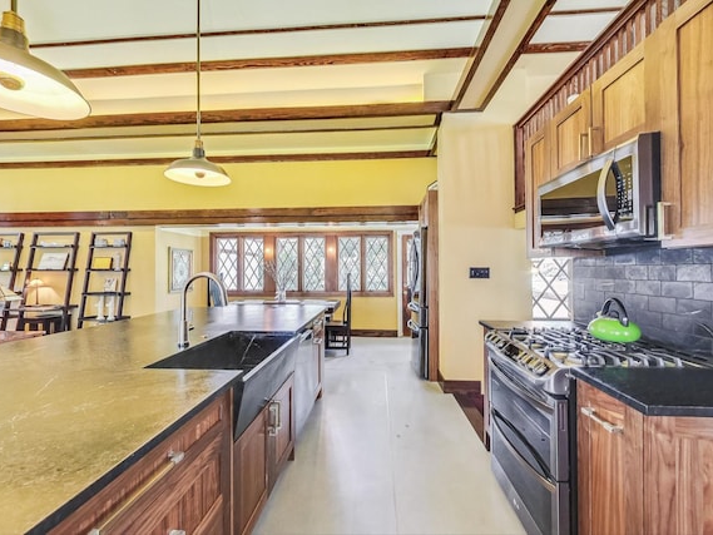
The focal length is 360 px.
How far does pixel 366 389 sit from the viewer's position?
3659mm

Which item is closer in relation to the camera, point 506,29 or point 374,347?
point 506,29

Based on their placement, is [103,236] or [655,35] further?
[103,236]

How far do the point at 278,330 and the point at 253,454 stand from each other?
0.82 metres

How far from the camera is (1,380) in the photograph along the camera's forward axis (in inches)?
47.8

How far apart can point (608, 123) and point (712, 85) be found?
0.49 metres

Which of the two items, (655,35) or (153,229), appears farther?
(153,229)

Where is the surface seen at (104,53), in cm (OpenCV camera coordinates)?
(-215, -183, 306)

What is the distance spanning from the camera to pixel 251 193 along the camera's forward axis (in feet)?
15.9

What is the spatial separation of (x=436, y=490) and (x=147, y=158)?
5261 millimetres

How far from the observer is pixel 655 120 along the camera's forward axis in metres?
1.31

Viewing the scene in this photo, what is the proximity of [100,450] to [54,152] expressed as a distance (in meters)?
5.83

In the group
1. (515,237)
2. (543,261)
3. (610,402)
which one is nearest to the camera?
(610,402)

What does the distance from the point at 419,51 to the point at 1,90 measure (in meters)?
2.80

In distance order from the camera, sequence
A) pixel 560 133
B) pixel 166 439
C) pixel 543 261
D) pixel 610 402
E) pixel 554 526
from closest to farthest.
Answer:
pixel 166 439
pixel 610 402
pixel 554 526
pixel 560 133
pixel 543 261

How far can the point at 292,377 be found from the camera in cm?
218

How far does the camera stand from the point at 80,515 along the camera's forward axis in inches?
25.7

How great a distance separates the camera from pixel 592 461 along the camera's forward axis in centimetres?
126

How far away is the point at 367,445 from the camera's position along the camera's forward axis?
2487mm

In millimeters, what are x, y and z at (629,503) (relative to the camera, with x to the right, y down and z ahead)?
(825, 711, 1090)

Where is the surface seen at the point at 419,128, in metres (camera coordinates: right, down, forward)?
(0.70, -1.55, 4.00)

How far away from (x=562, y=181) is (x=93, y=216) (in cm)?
571

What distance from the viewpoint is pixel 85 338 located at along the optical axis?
75.6 inches
